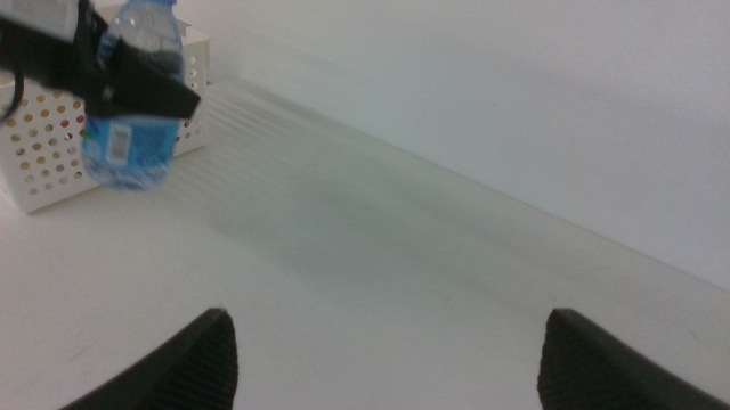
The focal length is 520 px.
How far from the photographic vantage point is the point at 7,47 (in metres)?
0.307

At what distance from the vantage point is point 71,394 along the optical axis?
39.7 centimetres

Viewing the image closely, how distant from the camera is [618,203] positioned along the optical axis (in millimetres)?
586

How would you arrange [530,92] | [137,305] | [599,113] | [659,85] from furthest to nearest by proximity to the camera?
[530,92] > [599,113] > [659,85] > [137,305]

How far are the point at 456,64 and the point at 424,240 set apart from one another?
225mm

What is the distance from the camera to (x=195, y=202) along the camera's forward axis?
1.957 ft

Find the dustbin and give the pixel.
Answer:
(46,154)

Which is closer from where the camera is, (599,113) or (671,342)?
(671,342)

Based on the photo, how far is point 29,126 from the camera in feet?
1.661

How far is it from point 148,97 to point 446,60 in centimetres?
39.2

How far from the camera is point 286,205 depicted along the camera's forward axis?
601mm

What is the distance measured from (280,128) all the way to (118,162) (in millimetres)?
387

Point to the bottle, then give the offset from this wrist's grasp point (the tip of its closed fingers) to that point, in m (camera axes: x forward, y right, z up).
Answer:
(128, 134), offset (0.245, -0.173, 0.080)

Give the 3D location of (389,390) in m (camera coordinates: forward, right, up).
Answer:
(0.419, 0.020, -0.151)

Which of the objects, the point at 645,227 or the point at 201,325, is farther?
the point at 645,227

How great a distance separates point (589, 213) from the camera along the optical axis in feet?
2.010

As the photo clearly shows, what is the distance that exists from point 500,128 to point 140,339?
457mm

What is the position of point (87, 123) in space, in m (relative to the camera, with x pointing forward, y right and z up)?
(0.364, -0.195, 0.056)

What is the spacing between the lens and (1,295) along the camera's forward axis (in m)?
0.469
